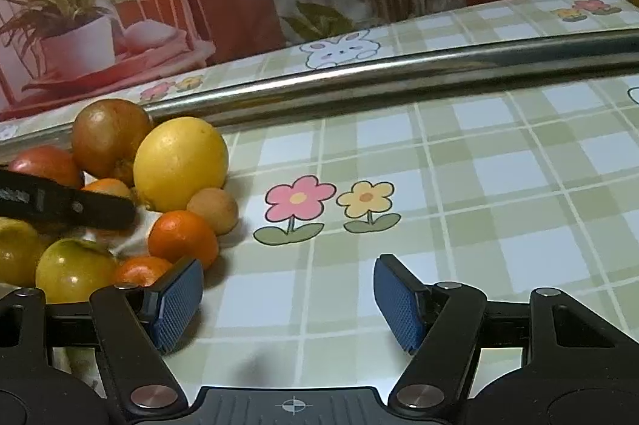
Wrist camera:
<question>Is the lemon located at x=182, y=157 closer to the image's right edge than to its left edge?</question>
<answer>no</answer>
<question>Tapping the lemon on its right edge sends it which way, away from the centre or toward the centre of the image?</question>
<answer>away from the centre</answer>
